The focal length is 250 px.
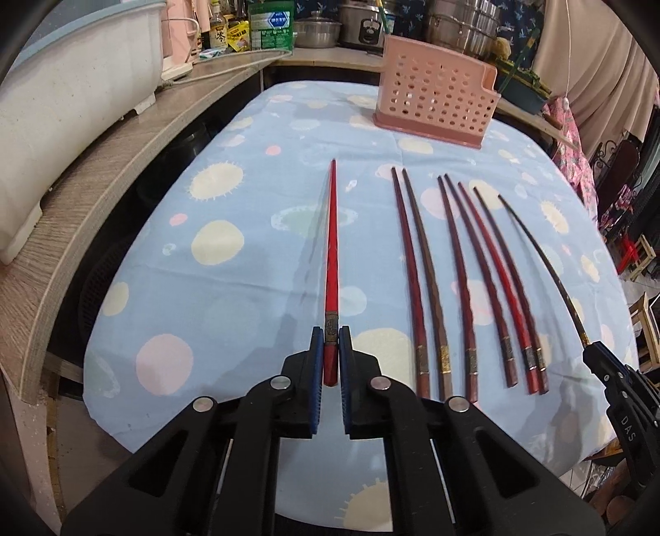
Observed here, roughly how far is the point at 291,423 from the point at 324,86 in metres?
0.579

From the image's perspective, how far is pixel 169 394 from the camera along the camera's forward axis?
13.0 cm

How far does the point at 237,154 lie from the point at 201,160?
49mm

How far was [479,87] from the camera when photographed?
0.816ft

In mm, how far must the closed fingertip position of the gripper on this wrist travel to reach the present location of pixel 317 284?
60

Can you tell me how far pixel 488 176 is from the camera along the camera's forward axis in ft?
0.944

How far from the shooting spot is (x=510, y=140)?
0.395 metres

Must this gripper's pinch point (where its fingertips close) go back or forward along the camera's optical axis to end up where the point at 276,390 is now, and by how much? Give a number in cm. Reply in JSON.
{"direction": "back", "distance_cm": 6.0}

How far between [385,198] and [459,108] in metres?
0.221

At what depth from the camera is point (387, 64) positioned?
254 mm

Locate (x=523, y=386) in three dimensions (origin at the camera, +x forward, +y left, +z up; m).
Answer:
(0.142, -0.153, -0.094)

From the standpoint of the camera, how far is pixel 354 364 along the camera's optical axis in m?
0.089

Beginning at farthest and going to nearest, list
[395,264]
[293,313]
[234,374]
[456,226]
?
[456,226] > [395,264] > [293,313] > [234,374]

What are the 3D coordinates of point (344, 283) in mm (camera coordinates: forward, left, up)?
(187, -10, -11)

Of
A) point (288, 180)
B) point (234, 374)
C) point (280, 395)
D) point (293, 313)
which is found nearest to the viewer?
point (280, 395)

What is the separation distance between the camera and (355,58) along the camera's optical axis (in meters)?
0.555

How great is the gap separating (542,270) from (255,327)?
288mm

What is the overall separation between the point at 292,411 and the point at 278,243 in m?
0.154

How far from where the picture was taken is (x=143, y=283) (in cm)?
17.4

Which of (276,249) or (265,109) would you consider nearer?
(276,249)

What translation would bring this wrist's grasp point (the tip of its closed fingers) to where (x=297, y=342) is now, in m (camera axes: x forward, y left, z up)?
(0.030, 0.022, -0.014)

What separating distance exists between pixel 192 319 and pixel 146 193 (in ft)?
1.629

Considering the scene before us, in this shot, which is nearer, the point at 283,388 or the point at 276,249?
the point at 283,388

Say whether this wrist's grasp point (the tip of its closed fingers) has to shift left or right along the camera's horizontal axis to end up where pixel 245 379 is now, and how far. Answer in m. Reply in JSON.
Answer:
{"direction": "left", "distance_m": 0.054}

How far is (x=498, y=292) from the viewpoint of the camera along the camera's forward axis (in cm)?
18.9

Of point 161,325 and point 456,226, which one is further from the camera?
point 456,226

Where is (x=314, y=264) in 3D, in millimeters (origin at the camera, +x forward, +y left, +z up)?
(195, 12, 3)
